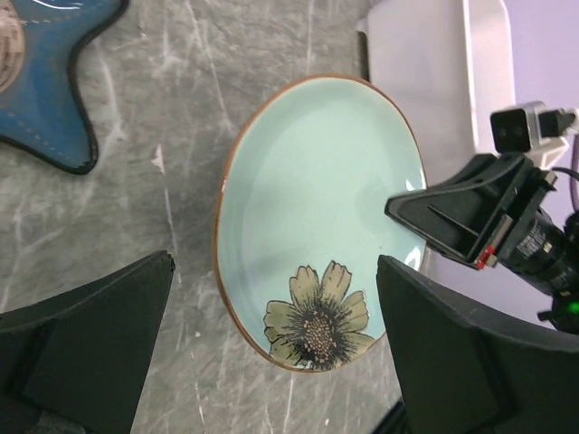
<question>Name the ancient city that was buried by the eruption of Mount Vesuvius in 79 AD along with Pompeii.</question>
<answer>Herculaneum</answer>
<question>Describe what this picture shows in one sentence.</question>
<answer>A pale plate with a brown rim and a flower design lies on a grey stone-look surface, with a blue pointed dish at the upper left, a white container at the upper right, and a black robotic gripper reaching the plate's edge.</answer>
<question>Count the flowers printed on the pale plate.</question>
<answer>There is one flower on the plate.</answer>
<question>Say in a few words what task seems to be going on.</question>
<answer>A robot handling a plate</answer>
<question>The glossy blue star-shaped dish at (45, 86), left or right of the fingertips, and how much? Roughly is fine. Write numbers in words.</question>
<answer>Left fifteen centimetres</answer>
